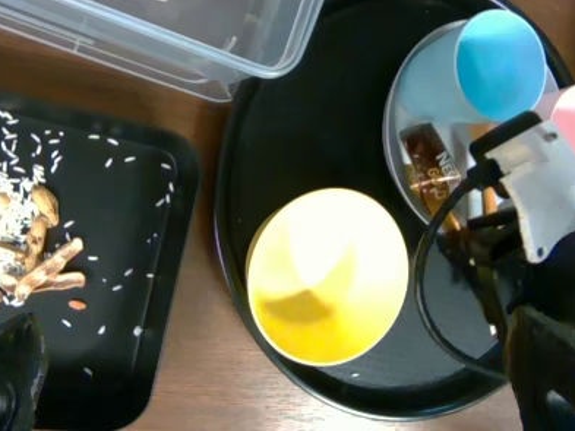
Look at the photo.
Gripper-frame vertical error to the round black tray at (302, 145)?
72 millimetres down

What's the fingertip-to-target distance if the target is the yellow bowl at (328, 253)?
278 millimetres

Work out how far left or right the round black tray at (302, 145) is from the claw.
18 millimetres to the right

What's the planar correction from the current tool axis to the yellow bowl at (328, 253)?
38 millimetres to the right; 149 millimetres down

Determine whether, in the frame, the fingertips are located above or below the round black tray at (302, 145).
below

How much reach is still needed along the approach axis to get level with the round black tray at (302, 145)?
265 millimetres

